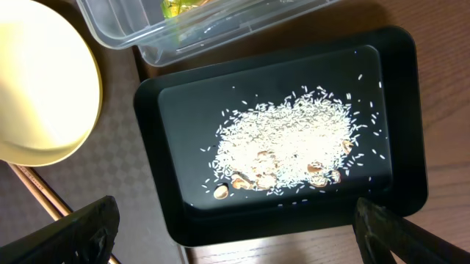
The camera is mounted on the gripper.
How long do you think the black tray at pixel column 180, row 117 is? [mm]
Approx. 275 millimetres.
